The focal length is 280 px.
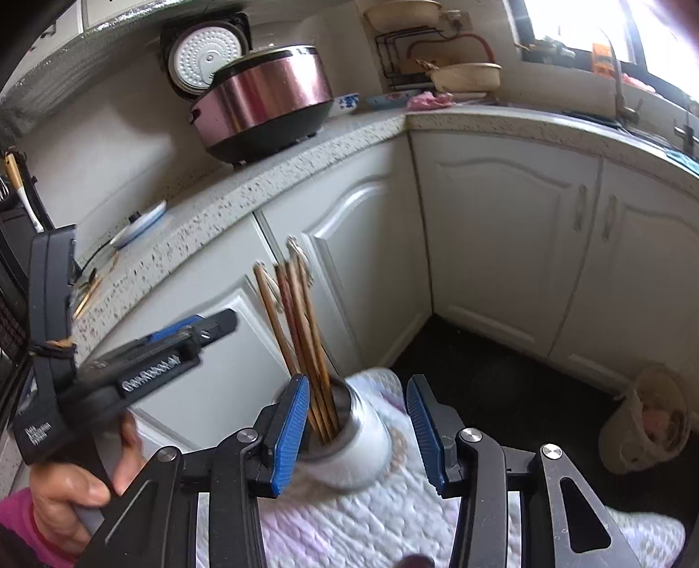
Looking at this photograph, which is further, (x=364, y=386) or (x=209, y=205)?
(x=364, y=386)

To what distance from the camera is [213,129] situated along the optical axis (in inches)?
18.16

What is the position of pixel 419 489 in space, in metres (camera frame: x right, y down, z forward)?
(0.076, 0.220, 0.235)

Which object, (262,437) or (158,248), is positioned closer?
(262,437)

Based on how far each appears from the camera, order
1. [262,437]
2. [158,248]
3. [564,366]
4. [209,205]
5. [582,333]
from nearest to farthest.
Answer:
[262,437], [158,248], [209,205], [582,333], [564,366]

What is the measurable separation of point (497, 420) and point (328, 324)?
1.922 ft

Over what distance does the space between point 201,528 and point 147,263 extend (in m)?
0.362

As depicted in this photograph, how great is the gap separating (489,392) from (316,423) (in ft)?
2.415

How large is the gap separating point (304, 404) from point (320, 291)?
458mm

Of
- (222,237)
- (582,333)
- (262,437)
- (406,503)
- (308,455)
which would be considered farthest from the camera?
(582,333)

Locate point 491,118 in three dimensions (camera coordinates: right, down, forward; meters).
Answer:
(0.276, -0.338, 0.433)

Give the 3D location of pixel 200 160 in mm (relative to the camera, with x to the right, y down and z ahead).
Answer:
(-431, -371, 679)

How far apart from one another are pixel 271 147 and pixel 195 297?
0.321m

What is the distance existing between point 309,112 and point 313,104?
19 millimetres

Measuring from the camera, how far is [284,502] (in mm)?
253

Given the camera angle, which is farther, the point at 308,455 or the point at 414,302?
the point at 414,302

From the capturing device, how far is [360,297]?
660 mm

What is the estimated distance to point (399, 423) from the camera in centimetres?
30.6

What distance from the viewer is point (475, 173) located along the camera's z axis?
569 millimetres

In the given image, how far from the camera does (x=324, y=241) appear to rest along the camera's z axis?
20.77 inches

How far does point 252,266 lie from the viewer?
1.399 feet

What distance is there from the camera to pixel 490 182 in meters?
0.554

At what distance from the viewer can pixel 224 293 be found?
15.80 inches
